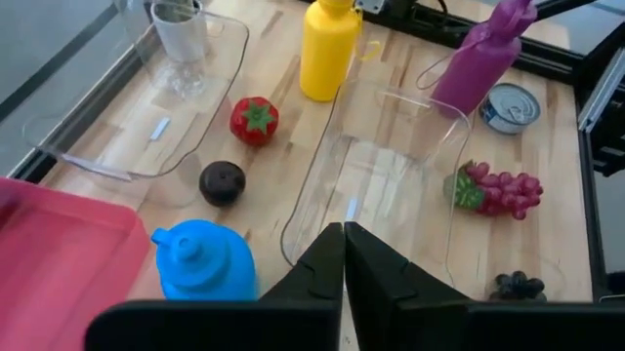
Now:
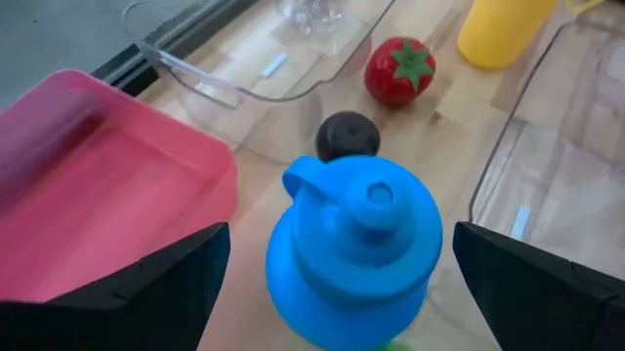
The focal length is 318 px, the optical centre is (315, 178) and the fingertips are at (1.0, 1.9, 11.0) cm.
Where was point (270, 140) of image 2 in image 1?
[166, 194]
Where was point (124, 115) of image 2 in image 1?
[36, 198]
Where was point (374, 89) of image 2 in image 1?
[238, 136]
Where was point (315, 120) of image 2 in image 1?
[196, 172]
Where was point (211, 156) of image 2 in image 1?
[120, 216]
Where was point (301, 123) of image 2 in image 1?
[183, 179]
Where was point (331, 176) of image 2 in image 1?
[171, 238]
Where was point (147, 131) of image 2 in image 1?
[61, 206]
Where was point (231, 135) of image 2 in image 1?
[136, 192]
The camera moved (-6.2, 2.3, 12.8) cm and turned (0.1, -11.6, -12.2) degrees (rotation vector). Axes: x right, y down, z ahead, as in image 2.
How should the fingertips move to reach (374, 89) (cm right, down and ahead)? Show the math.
In image 1: (238, 136)
Lens distortion: small
With the camera's turn undone = (238, 136) rotated by (-0.1, 11.6, 12.2) degrees = (314, 129)
Disparity in x = 314 - 374 = -60 px
Pixels from centre = 314 - 315 = -1 px
Depth = (focal length * move right - pixels from centre * move ahead) / disparity = (318 * (-6.2) - (-1) * 12.8) / (-60) = (-1971.6 - (-12.8)) / (-60) = -1958.8 / (-60) = 32.6 cm
Right of the camera: about 6.2 cm
Down from the camera: about -9.3 cm
Offset = (right, down, depth) - fingertips = (6.2, -9.3, 32.6) - (1.0, 1.9, 11.0) = (5.2, -11.2, 21.6) cm
Would closing now pinch that exact spot? no
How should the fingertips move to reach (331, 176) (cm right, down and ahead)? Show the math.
In image 1: (171, 238)
Lens distortion: small
With the camera's turn undone = (171, 238) rotated by (-0.1, 11.6, 12.2) degrees = (234, 211)
Disparity in x = 234 - 331 = -97 px
Pixels from centre = 234 - 315 = -81 px
Depth = (focal length * move right - pixels from centre * move ahead) / disparity = (318 * (-6.2) - (-81) * 12.8) / (-97) = (-1971.6 - (-1036.8)) / (-97) = -934.8 / (-97) = 9.6 cm
Right of the camera = (x - centre x) * depth / focal length = (331 - 315) * 9.6 / 318 = 0.5 cm
Down from the camera = (y - centre y) * depth / focal length = (176 - 178) * 9.6 / 318 = -0.1 cm
Offset = (right, down, depth) - fingertips = (0.5, -0.1, 9.6) - (1.0, 1.9, 11.0) = (-0.5, -2.0, -1.4) cm
Would closing now pinch that exact spot? no
